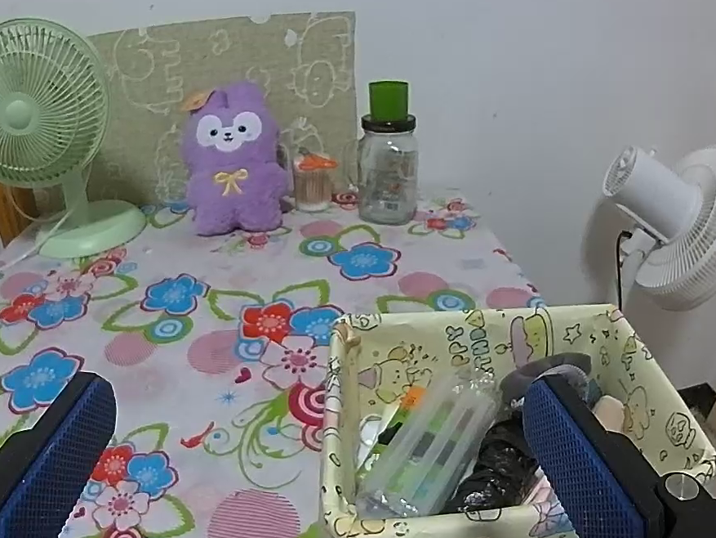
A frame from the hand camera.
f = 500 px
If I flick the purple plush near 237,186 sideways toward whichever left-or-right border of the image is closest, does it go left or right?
Left
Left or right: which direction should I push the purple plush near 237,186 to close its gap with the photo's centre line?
Right
